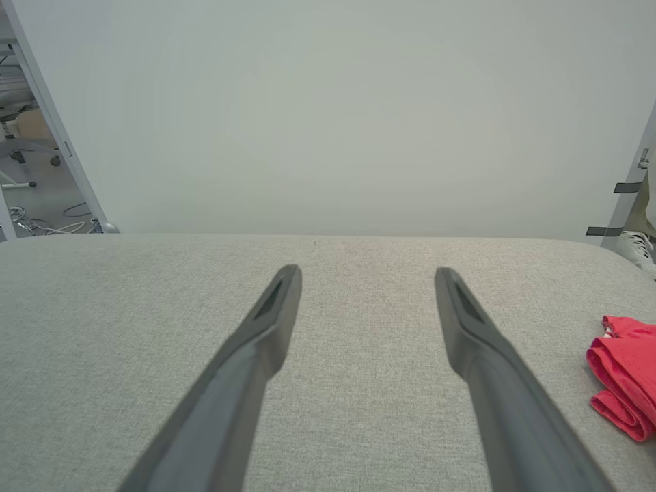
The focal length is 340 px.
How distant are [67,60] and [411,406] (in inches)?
35.13

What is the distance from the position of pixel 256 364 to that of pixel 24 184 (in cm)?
282.2

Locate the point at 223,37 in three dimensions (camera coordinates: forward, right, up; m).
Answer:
(0.600, -0.185, 0.369)

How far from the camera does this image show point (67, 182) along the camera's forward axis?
85.84 inches

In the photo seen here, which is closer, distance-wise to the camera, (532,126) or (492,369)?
(492,369)

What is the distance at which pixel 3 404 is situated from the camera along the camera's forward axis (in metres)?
0.300

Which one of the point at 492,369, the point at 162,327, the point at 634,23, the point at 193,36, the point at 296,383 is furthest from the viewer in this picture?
the point at 193,36

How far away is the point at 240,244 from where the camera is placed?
20.38 inches

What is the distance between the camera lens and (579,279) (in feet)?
1.265

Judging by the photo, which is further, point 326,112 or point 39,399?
point 326,112

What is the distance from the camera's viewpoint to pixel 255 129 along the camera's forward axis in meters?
0.677

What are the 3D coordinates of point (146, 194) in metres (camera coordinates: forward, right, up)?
(0.837, -0.433, 0.124)

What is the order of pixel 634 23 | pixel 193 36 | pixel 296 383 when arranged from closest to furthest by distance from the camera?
1. pixel 296 383
2. pixel 634 23
3. pixel 193 36

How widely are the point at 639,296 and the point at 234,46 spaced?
2.356ft

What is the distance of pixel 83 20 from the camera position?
64.4 centimetres

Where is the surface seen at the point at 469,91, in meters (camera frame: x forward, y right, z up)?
(0.548, 0.239, 0.262)

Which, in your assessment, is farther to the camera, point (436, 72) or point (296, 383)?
point (436, 72)

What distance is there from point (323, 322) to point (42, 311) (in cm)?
33.2

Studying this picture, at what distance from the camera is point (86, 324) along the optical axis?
1.238 ft

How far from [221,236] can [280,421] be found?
1.155 feet

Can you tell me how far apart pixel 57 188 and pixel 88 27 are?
1.870 meters

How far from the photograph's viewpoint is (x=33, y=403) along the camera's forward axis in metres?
0.299

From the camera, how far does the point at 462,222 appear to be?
677 millimetres
